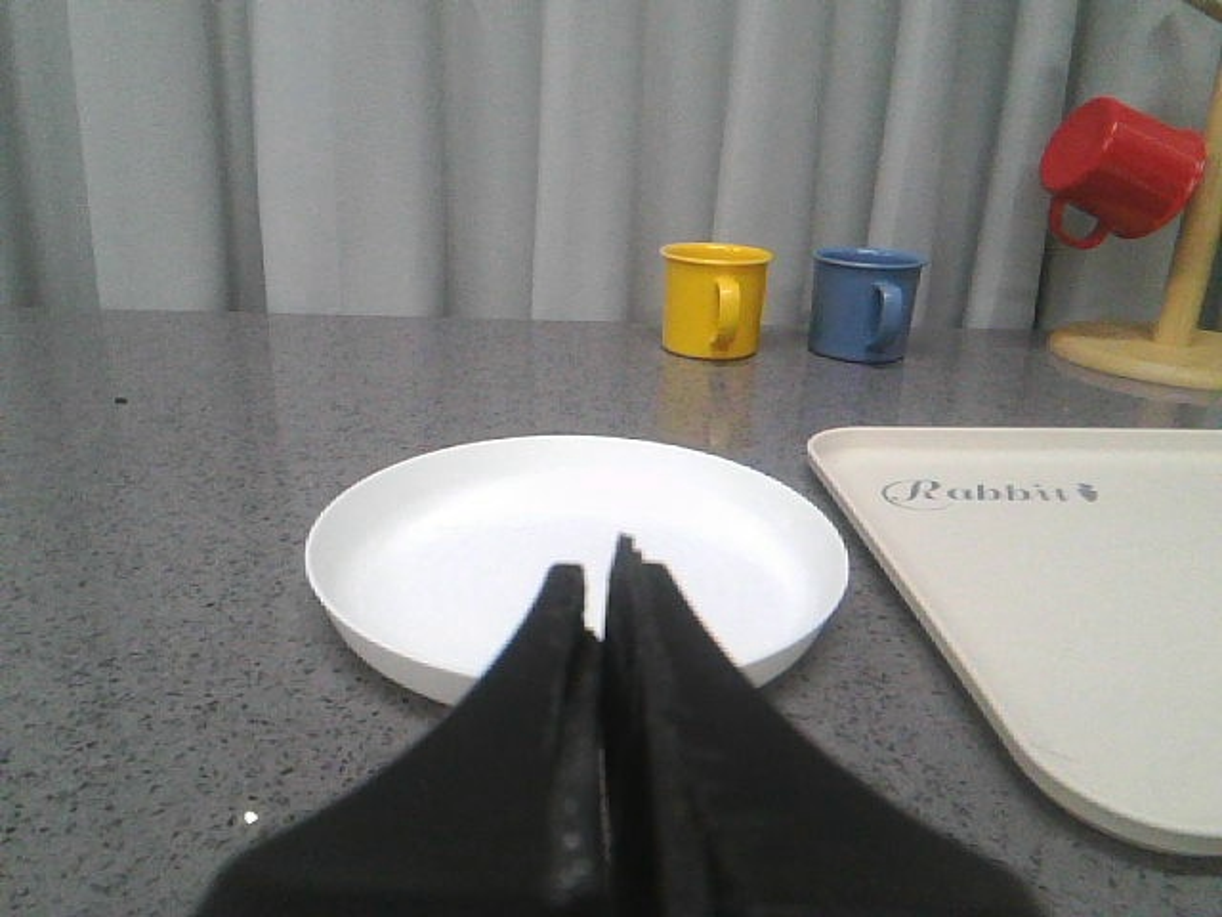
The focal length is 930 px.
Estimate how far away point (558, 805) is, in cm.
6.8
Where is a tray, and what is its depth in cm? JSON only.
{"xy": [1054, 554], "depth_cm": 36.0}
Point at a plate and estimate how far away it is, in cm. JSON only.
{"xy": [430, 554], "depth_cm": 34.6}
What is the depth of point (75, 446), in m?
0.441
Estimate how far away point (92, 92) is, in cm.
63.4
